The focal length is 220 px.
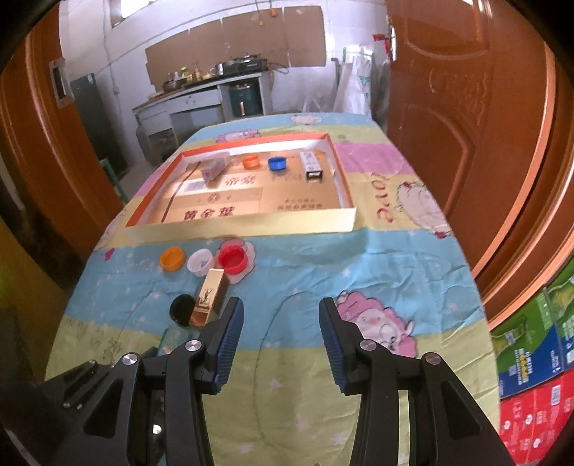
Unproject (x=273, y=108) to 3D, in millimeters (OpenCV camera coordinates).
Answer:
(-90, -1295, 1811)

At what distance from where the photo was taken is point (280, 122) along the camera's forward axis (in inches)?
21.29

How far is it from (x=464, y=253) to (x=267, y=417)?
24.76 inches

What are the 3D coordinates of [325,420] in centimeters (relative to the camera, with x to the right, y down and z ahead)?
(3.1, 12.8, 12.2)

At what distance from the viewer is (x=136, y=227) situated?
0.807 ft

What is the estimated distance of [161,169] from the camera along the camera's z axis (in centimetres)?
43.4

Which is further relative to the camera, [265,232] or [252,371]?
[265,232]

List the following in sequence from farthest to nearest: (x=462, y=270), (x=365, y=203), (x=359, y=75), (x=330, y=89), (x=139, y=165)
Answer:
1. (x=139, y=165)
2. (x=330, y=89)
3. (x=359, y=75)
4. (x=365, y=203)
5. (x=462, y=270)

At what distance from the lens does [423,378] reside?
56 mm

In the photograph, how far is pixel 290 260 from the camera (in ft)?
0.736

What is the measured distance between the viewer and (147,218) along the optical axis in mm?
298

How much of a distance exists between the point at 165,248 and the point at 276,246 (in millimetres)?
145

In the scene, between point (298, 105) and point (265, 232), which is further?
point (298, 105)

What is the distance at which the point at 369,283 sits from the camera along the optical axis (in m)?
0.195

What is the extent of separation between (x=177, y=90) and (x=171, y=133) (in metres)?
0.467

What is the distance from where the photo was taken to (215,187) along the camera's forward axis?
0.323 meters

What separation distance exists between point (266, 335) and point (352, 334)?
107 mm

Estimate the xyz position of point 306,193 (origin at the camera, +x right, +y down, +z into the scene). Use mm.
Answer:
(32, -71, 292)

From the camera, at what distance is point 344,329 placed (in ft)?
0.289

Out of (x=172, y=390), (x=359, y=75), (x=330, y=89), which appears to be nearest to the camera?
(x=172, y=390)

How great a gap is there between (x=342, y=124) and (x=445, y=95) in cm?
36.5

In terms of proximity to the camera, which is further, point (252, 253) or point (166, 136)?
point (166, 136)

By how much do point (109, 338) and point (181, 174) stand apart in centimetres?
32.3
